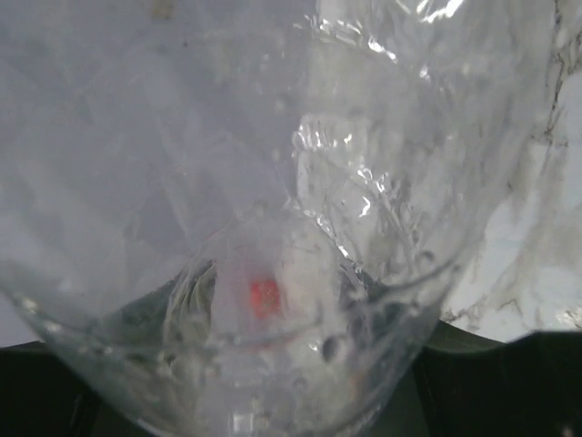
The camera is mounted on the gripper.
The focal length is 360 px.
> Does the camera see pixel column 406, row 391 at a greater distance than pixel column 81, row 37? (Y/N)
N.
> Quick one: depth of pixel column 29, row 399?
4.9 cm.
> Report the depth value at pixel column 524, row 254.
24.3 cm.
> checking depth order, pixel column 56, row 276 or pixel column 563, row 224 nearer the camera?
Pixel column 563, row 224.
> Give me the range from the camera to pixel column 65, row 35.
51.9 cm.
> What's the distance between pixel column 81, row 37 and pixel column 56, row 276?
34.8 cm.
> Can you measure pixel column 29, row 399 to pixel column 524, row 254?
27.6 cm.
